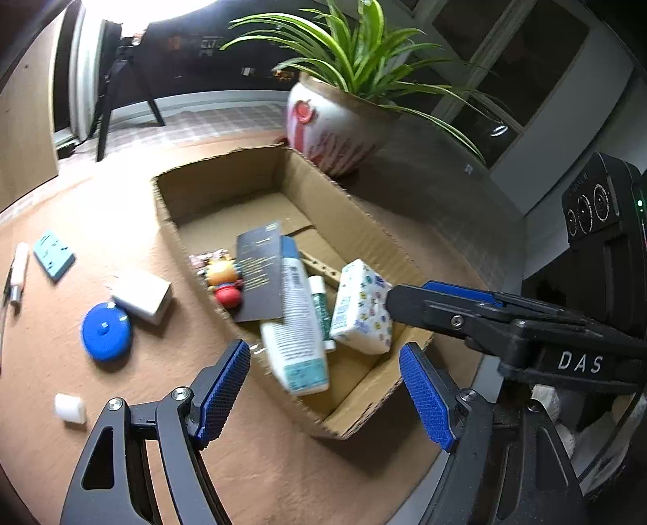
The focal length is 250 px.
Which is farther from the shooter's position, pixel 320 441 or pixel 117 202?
pixel 117 202

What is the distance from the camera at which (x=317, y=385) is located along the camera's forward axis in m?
0.164

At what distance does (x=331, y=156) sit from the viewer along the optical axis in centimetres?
32.2

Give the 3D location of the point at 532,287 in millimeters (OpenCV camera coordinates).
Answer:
(600, 62, 531)

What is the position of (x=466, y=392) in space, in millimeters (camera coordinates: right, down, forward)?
(50, 45, 68)

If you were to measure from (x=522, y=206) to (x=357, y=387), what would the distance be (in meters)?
1.484

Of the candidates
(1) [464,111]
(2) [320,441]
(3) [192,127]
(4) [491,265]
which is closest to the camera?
(2) [320,441]

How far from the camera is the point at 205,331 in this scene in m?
0.188

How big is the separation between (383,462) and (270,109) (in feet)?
2.198

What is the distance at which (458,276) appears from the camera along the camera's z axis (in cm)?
37.8

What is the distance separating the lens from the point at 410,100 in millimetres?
1159

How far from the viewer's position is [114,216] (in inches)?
8.17

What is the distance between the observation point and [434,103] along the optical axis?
1.207m

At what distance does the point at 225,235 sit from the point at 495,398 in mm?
422

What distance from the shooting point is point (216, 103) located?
448 mm

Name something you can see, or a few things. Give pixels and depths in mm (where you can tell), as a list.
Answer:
- blue round case (106, 332)
- open cardboard box (347, 210): 265 mm
- small green tube (320, 303): 214 mm
- blue card (54, 254)
- white tube (297, 319): 186 mm
- white charger (141, 295): 160 mm

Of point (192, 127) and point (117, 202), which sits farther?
point (192, 127)

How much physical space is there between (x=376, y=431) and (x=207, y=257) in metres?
0.225
